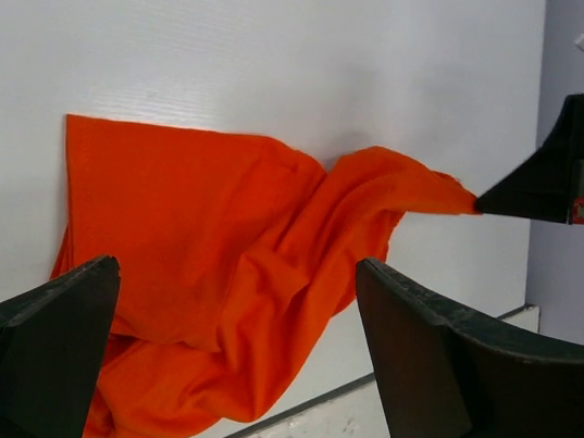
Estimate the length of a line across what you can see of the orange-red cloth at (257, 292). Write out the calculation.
Real size: about 23.8 cm
Opposite edges: (244, 420), (273, 139)
Size in pixels = sqrt((273 - 244)^2 + (420 - 139)^2) = 282 px
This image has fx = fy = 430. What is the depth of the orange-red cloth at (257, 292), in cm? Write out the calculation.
Distance from the camera = focal length * real size / size in pixels = 430 * 23.8 / 282 = 36.3 cm
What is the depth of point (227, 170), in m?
0.349
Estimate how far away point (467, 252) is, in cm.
60.6
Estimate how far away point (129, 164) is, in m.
0.302
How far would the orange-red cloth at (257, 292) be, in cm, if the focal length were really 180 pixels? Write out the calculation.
Distance from the camera = focal length * real size / size in pixels = 180 * 23.8 / 282 = 15.2 cm
